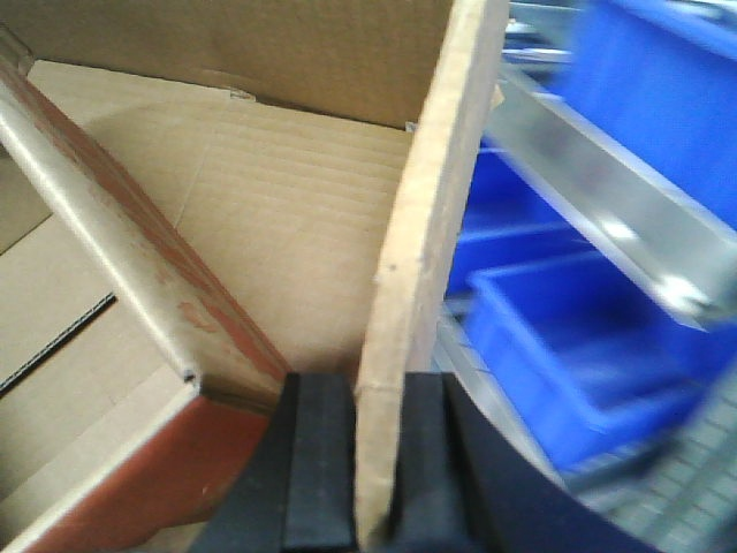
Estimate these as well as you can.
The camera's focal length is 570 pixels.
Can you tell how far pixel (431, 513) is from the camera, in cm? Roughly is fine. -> The camera is 8 cm from pixel (431, 513).
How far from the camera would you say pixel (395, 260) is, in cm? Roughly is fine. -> About 11 cm.
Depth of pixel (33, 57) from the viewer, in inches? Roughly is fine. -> Maybe 15 in.
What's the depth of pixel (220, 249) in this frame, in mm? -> Roughly 310 mm.
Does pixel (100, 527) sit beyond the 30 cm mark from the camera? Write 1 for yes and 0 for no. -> 0
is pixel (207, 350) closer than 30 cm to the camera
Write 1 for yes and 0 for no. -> 1
